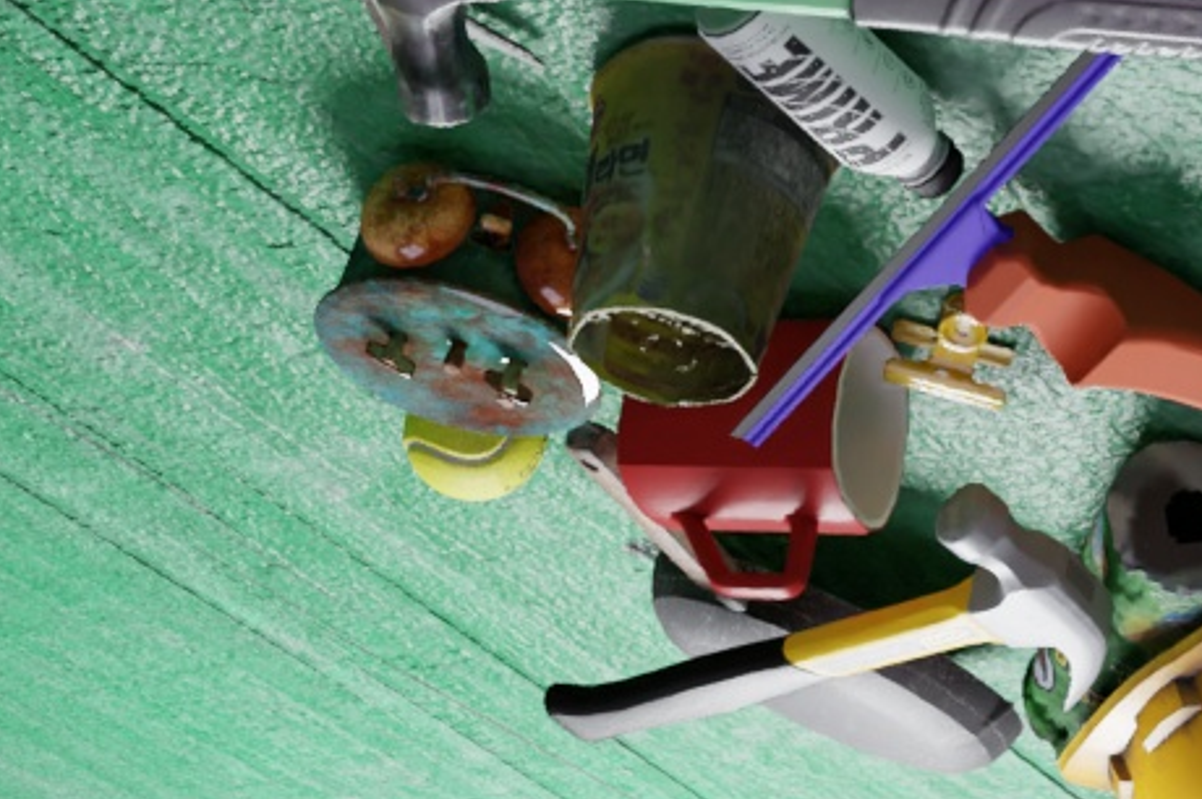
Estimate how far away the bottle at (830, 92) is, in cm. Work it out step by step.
Edges: (725, 10), (934, 196)
True size ≈ 9.7 cm
Apparent size = √((934 − 725)² + (196 − 10)²) = 280 px
Focal length ≈ 2400 px
Depth = focal length × true size ÷ apparent size = 2400 × 9.7 ÷ 280 = 83.1 cm
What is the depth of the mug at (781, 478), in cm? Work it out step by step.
Edges: (616, 448), (907, 448)
True size ≈ 12.0 cm
Apparent size = 907 − 616 = 291 px
Depth = focal length × true size ÷ apparent size = 2400 × 12.0 ÷ 291 = 99.0 cm
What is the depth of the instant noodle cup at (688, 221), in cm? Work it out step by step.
Edges: (688, 33), (688, 406)
True size ≈ 13.5 cm
Apparent size = 406 − 33 = 373 px
Depth = focal length × true size ÷ apparent size = 2400 × 13.5 ÷ 373 = 86.9 cm
